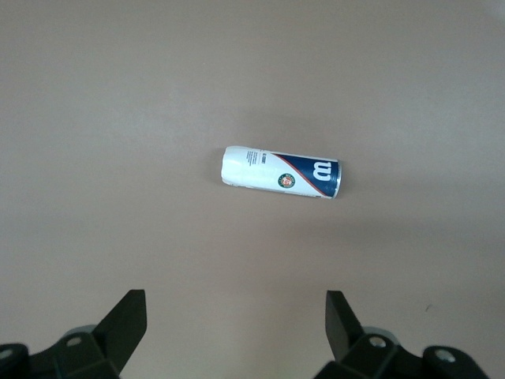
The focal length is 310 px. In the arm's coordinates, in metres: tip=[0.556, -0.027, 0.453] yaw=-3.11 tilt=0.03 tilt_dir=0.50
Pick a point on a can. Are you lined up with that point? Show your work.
Can: pixel (276, 171)
Spot straight below the gripper: (257, 200)
Gap right in the image ≈ 0.038 m
Gap up in the image ≈ 0.059 m
Image right, in the arm's axes = (cos(yaw), sin(yaw)) = (cos(-3.11), sin(-3.11)) = (-1.000, -0.032)
Image up, in the arm's axes = (-sin(yaw), cos(yaw)) = (0.032, -1.000)
Move = gap right * image right + gap up * image up = 0.038 * (-1.000, -0.032) + 0.059 * (0.032, -1.000) = (-0.036, -0.060) m
Goal = tip + move = (0.556, -0.027) + (-0.036, -0.060) = (0.520, -0.087) m
Distance to move = sqrt((-0.036)^2 + (-0.060)^2) = 0.070 m
Lined up (within 0.02 m)? 0.070 >= 0.02, so no
